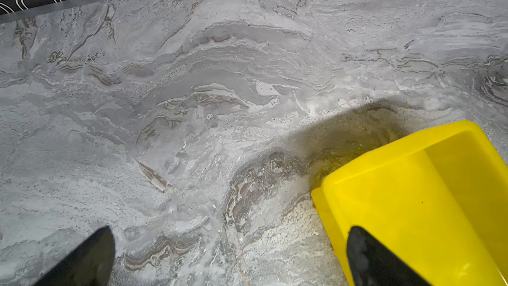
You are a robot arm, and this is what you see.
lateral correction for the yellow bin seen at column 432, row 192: right
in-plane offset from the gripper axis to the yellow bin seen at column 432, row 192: right by 9.7 in, down by 5.2 in
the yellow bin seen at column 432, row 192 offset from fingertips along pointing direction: 6.1 in
